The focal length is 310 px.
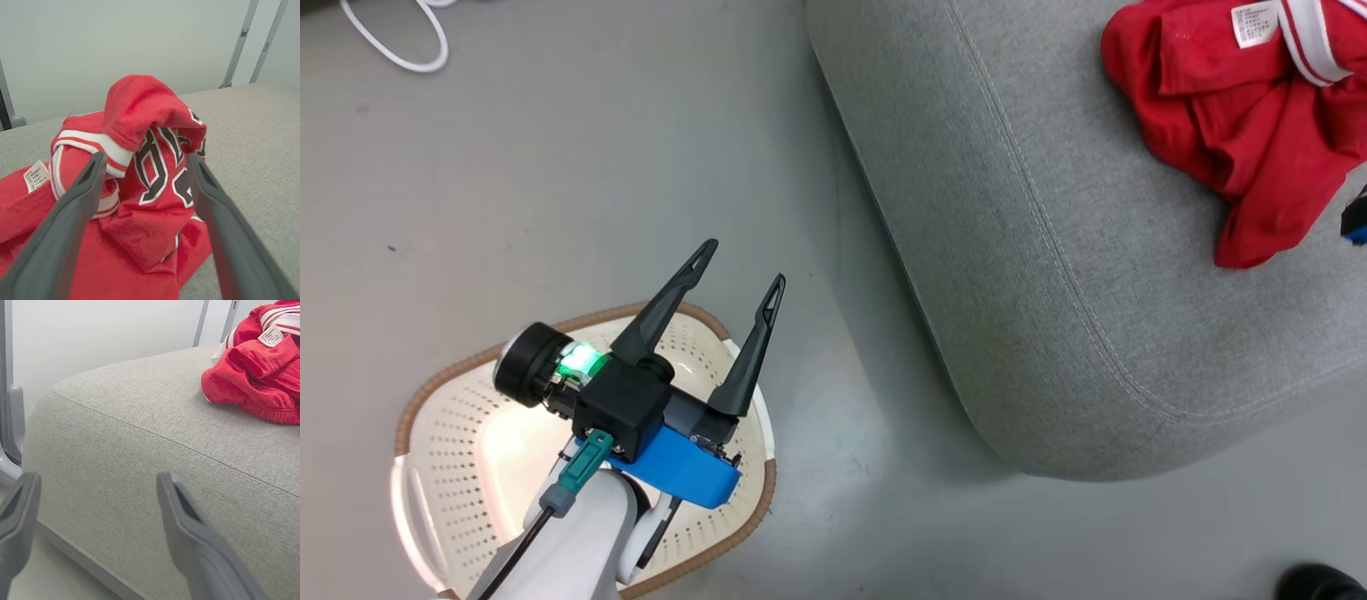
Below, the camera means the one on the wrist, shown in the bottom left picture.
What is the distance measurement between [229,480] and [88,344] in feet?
2.238

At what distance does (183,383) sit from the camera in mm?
452

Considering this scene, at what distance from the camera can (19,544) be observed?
7.7cm

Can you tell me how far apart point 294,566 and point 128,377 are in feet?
1.051

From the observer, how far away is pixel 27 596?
1.605ft

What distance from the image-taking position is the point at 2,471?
673 mm

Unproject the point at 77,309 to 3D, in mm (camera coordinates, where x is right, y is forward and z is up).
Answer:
(-182, 770, 359)

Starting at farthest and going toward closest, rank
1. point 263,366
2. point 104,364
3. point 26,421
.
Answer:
point 104,364
point 26,421
point 263,366

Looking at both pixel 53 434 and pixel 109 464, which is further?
pixel 53 434

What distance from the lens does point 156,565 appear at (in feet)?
1.224

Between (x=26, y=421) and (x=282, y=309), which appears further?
(x=26, y=421)

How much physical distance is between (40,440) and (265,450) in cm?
29.9

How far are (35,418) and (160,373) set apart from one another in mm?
205

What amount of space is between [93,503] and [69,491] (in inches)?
1.80

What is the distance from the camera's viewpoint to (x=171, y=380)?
45.9 centimetres

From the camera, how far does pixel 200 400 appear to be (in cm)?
40.4

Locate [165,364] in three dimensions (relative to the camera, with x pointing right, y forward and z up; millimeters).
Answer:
(26, 536, 145)

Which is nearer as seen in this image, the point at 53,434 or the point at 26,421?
the point at 53,434

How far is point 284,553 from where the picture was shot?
29.0 cm

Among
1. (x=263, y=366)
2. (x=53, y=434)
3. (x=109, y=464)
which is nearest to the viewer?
(x=263, y=366)

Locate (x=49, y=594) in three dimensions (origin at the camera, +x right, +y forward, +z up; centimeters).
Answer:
(-17.3, 50.4, -25.2)

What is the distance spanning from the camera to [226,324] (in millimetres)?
1434

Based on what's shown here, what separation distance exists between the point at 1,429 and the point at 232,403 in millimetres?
565
